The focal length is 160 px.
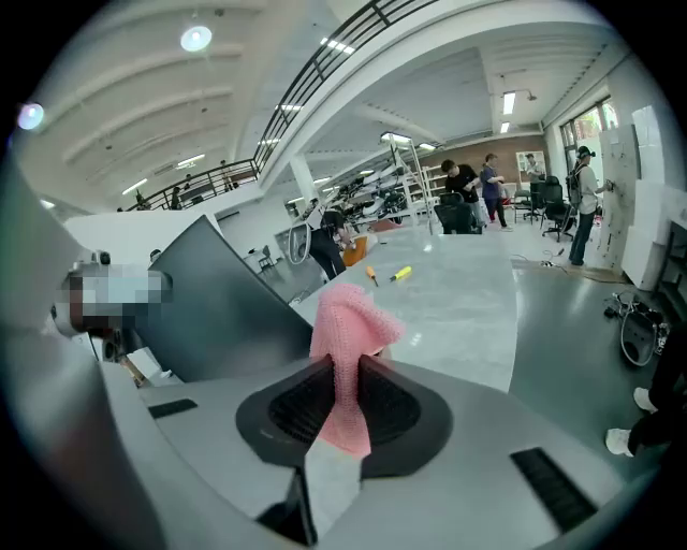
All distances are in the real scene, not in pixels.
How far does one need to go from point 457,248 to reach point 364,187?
202.7cm

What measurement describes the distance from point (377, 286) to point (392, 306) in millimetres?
137

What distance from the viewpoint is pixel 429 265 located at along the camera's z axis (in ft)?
1.925

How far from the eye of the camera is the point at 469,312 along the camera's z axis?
1.097ft

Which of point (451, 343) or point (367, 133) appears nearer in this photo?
point (451, 343)

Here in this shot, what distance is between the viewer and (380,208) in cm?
234.1

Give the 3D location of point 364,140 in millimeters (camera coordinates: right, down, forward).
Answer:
(448, -3591, 3535)

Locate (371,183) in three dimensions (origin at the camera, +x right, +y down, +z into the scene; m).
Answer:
(0.353, -1.340, 2.138)

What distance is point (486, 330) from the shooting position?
273mm

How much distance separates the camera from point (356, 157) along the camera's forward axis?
14.400 feet

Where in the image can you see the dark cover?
(220, 305)

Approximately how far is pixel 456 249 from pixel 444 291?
314mm

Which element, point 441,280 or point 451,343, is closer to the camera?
point 451,343

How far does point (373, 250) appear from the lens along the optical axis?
7.813 ft

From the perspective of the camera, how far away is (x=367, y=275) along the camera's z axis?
0.690 meters

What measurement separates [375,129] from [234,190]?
415.3 cm

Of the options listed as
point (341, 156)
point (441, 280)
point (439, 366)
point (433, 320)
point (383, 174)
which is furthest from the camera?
point (341, 156)

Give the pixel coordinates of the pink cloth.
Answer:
(351, 317)

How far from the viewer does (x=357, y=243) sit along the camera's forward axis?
2609mm
